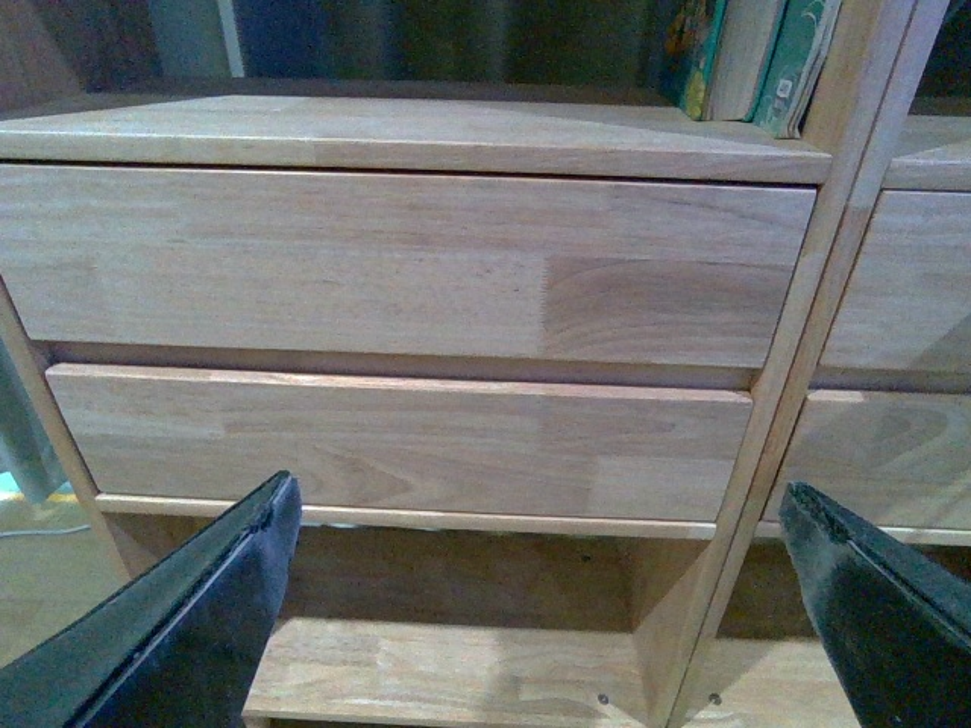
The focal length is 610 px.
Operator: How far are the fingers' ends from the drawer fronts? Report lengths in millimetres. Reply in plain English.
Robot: The straight-line distance between the gripper tips and the drawer fronts is 328 mm.
